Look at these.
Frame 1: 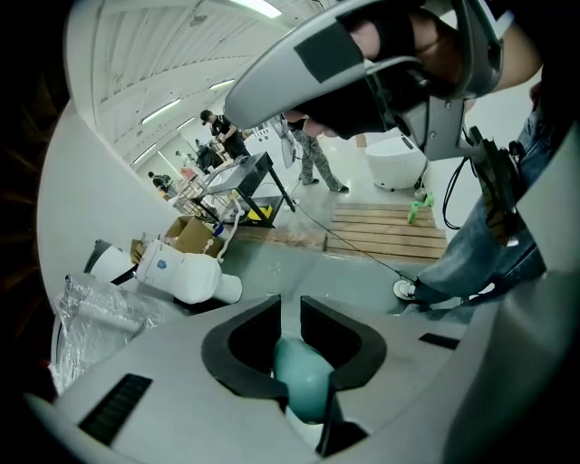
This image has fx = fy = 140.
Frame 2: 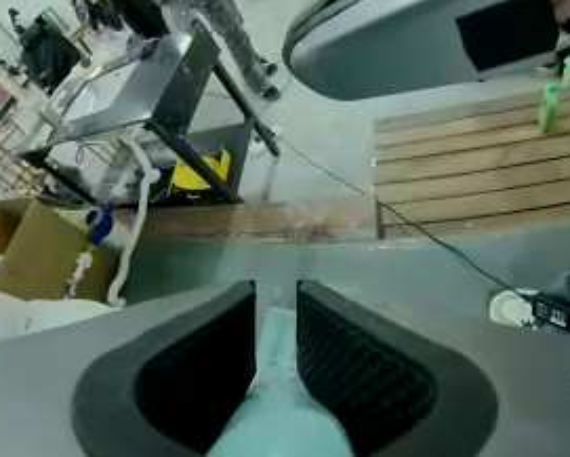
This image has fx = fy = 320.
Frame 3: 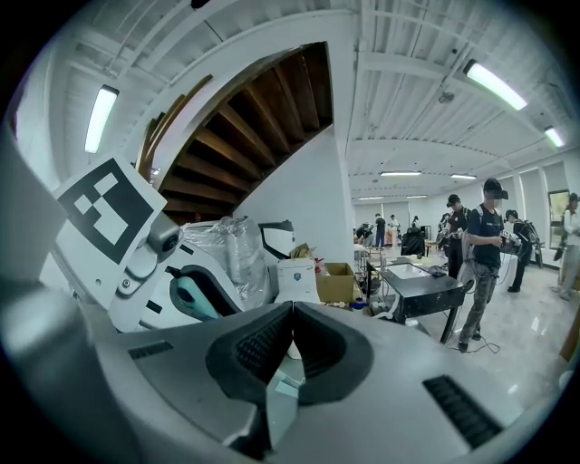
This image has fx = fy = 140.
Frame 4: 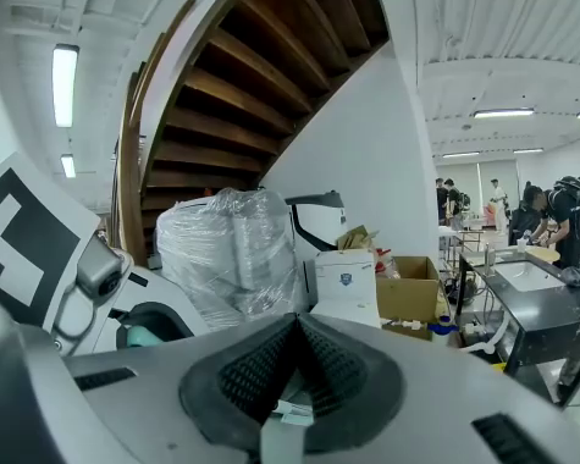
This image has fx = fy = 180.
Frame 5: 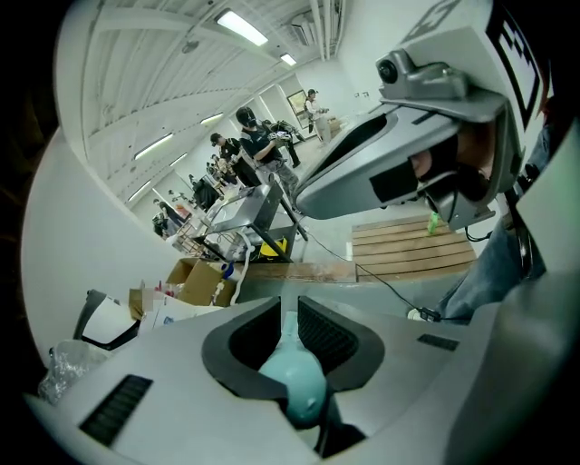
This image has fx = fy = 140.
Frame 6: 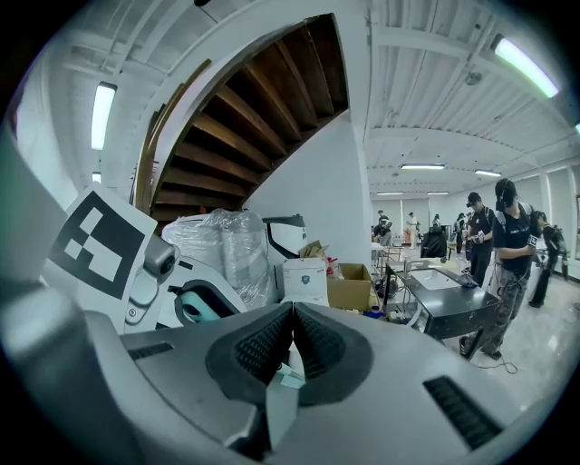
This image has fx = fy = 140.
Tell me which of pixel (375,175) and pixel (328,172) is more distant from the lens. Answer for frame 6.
pixel (375,175)
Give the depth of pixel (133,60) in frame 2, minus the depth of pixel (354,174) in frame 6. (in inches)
-17.2
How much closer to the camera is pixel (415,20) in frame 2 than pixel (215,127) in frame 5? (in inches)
191.9
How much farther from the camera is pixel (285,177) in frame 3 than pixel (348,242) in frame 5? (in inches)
20.7
